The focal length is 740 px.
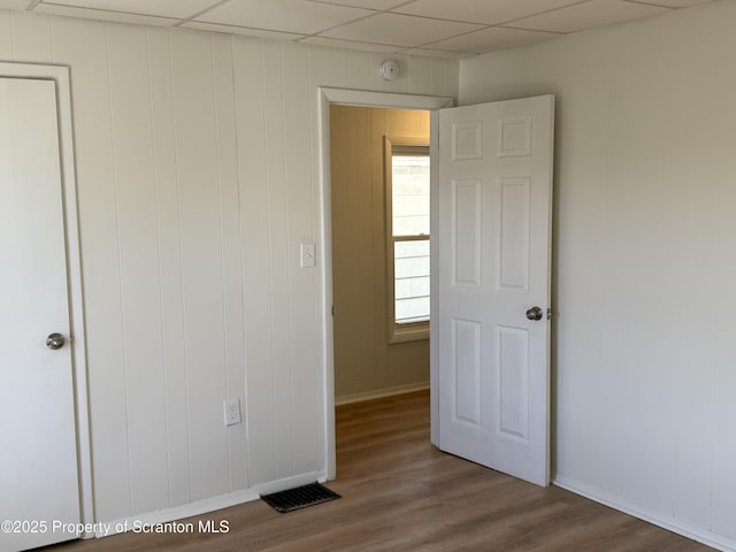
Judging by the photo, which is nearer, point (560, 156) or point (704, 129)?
point (704, 129)

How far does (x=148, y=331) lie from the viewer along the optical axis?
344cm

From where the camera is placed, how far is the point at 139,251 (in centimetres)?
339

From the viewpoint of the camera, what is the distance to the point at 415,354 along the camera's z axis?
5855 mm

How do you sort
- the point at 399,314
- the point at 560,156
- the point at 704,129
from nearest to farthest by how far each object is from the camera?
the point at 704,129
the point at 560,156
the point at 399,314

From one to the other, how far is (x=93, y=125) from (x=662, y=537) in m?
3.10

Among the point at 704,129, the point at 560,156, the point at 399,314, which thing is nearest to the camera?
the point at 704,129

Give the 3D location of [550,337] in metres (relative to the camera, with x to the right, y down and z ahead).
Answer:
(0.94, 0.32, 3.85)

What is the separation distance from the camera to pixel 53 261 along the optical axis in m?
3.17

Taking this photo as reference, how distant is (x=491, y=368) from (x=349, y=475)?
0.99 meters

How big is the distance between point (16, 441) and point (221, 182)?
1.46 metres

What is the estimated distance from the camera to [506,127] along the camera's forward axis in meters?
3.90

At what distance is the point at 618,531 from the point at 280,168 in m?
2.35

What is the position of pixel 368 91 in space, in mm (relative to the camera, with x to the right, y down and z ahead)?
(3, -988, 3973)

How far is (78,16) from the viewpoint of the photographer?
10.2 feet

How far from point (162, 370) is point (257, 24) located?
1644 mm

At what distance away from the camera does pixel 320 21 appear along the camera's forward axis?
324 centimetres

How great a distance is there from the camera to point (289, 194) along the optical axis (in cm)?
378

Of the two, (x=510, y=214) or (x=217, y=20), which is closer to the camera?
(x=217, y=20)

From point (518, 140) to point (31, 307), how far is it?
2.46 metres

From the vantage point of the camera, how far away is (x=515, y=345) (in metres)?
3.96

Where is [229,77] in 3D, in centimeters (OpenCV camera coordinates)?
(-66, -95, 355)
